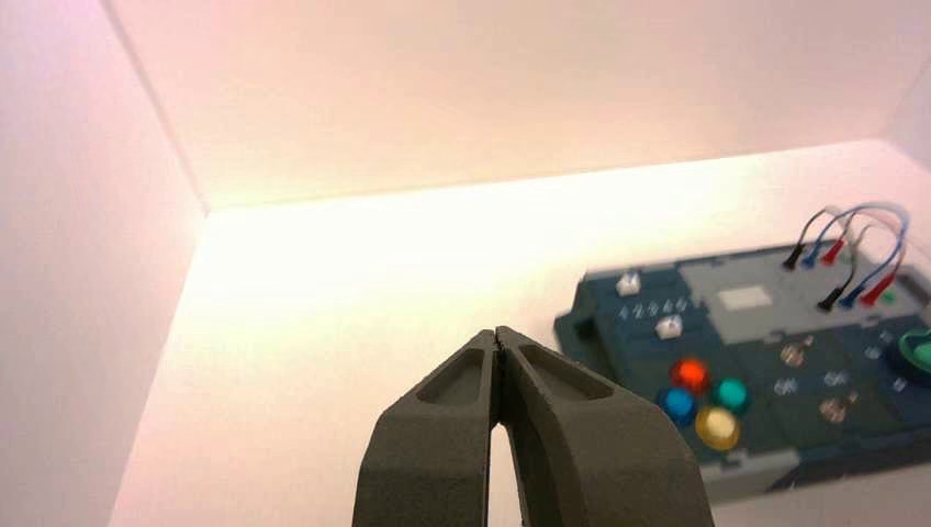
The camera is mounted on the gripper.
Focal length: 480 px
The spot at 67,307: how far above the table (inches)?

Its height is 5.5 inches.

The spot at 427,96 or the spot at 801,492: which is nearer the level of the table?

The spot at 801,492 is lower.

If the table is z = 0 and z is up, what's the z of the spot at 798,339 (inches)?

It's 3.4 inches up.

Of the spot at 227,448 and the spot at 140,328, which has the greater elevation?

It's the spot at 140,328.

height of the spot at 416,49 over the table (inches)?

It's 8.3 inches up.

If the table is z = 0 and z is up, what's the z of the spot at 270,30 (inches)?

It's 9.7 inches up.

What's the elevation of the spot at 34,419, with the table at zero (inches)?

It's 4.5 inches up.

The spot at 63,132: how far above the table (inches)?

Its height is 9.3 inches.

